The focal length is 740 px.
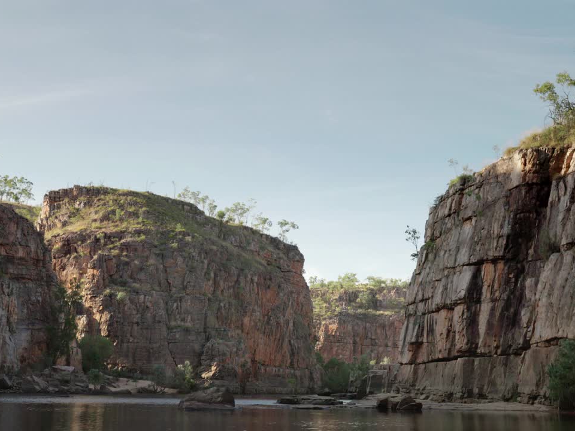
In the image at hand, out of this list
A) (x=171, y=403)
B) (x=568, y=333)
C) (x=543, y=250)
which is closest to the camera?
(x=568, y=333)

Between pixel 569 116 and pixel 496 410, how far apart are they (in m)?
28.5

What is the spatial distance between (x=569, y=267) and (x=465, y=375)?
15.5 m

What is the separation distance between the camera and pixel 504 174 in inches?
2697

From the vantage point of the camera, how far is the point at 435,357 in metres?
72.4

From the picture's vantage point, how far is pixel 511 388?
5841 cm

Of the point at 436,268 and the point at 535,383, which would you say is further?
the point at 436,268

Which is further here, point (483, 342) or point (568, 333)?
point (483, 342)

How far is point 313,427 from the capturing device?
39.7m

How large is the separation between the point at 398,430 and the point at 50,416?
20067 millimetres

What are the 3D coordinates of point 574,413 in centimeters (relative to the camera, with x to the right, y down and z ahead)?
(1858, 1285, 4792)

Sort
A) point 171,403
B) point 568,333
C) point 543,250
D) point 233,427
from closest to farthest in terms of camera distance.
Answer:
point 233,427 < point 568,333 < point 543,250 < point 171,403

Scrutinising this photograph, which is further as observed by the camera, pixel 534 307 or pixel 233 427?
pixel 534 307

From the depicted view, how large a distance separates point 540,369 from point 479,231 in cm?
1764

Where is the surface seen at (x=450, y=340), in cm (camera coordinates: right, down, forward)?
(1545, 1182, 7002)

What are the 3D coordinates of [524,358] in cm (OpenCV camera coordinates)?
(1854, 1115, 5779)

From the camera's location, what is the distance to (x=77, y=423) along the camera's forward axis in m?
37.4

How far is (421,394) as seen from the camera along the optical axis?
71.4 meters

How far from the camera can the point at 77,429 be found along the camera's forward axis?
3326 centimetres

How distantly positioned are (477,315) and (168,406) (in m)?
28.8

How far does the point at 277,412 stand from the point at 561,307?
2288 centimetres

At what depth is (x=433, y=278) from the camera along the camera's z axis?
255ft

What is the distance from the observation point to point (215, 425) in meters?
39.1
